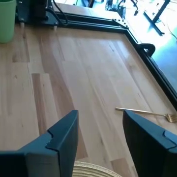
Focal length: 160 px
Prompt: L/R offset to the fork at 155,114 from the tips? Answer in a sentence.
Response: Relative to the jaws, the side-to-side position of the fork at 155,114 is 7.0 in right.

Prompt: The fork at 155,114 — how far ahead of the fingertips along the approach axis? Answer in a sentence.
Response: Depth-wise, along the approach, the fork at 155,114 lies in front of the fingers by 11.9 in.

